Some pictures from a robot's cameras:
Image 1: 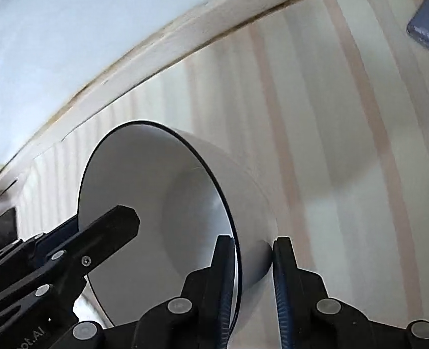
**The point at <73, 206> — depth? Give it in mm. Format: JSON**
{"answer_mm": 418}

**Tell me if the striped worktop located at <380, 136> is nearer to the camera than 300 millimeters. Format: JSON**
{"answer": true}

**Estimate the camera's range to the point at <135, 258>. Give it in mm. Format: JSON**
{"answer_mm": 171}

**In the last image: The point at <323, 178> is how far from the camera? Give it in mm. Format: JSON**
{"answer_mm": 220}

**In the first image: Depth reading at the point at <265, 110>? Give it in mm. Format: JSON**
{"answer_mm": 253}

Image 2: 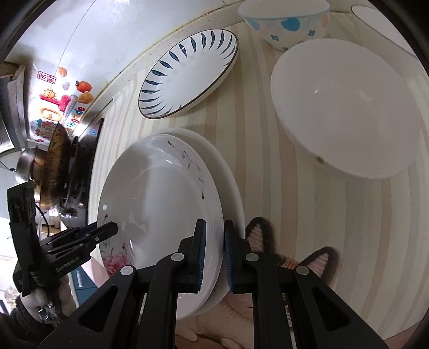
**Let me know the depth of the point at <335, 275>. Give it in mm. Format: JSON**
{"answer_mm": 94}

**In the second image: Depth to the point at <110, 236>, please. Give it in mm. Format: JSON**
{"answer_mm": 181}

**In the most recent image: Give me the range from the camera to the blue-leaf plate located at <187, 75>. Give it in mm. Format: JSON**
{"answer_mm": 218}

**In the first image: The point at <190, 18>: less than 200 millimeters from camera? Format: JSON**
{"answer": false}

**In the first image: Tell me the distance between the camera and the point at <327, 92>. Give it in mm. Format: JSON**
{"answer_mm": 223}

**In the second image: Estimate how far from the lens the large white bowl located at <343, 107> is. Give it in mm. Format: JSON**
{"answer_mm": 107}

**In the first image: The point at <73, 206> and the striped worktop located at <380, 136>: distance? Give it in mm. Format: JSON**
{"answer_mm": 395}

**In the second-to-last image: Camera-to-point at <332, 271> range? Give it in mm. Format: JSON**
{"answer_mm": 210}

